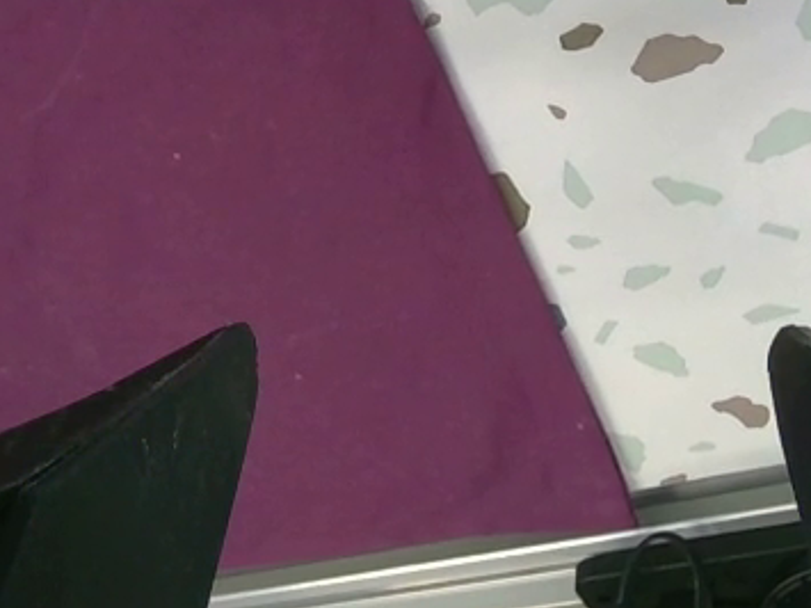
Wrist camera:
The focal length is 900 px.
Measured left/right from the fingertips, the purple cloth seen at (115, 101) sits 10.5 cm to the left.
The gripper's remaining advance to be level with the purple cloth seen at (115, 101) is 9.7 cm.
